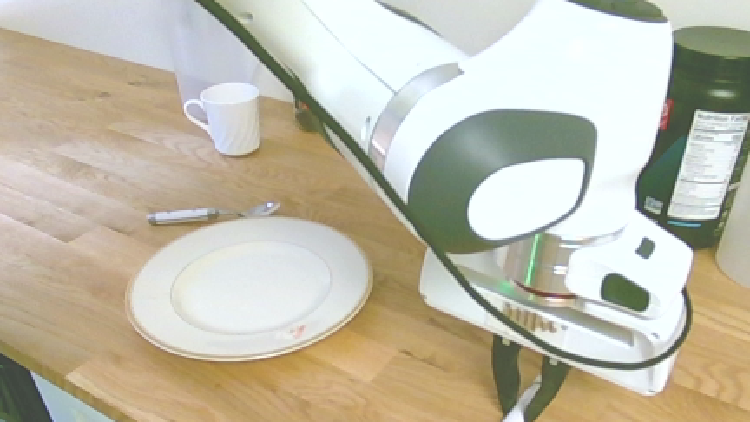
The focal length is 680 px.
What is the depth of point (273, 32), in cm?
36.7
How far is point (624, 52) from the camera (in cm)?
34.5
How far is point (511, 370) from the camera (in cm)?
55.0
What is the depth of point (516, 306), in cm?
50.0
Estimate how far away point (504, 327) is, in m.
0.518
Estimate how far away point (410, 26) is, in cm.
40.1
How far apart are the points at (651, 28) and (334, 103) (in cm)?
17.6
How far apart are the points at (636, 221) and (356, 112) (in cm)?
20.1
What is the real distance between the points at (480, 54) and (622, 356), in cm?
23.1
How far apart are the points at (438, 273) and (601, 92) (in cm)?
20.5
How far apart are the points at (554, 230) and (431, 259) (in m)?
0.127
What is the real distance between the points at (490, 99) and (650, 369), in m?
0.230
